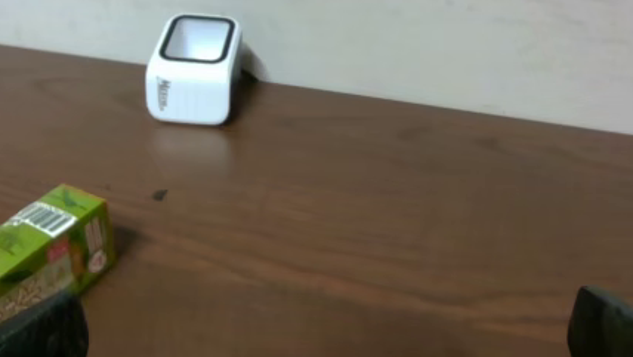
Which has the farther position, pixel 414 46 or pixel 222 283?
pixel 414 46

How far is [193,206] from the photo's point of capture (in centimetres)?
39.2

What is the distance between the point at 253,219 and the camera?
15.13 inches

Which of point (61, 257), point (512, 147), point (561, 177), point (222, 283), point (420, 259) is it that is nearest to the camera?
point (61, 257)

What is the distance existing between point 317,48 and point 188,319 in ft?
1.27

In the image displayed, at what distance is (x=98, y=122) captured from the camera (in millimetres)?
499

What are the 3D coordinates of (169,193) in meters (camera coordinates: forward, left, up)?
(0.405, 0.123, -0.012)

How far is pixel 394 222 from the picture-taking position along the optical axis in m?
0.39

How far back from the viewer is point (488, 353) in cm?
29.2

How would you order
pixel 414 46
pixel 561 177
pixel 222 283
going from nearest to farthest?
pixel 222 283, pixel 561 177, pixel 414 46

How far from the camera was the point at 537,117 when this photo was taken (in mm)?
577

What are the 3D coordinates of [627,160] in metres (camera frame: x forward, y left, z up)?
(0.507, -0.334, 0.019)

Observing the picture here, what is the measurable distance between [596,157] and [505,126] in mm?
101

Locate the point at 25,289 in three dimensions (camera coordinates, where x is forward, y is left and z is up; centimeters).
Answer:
(26.0, 15.6, -5.9)

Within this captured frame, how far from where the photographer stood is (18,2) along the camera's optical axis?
0.64 meters

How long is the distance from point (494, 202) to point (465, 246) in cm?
7.6

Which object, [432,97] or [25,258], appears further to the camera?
[432,97]

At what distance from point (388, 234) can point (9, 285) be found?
251 mm

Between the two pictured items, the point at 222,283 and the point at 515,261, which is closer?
the point at 222,283

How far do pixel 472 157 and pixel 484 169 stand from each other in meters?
0.02

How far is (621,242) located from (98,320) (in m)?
0.40

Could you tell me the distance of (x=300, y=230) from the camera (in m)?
0.38

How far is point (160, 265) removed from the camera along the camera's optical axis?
33.5cm
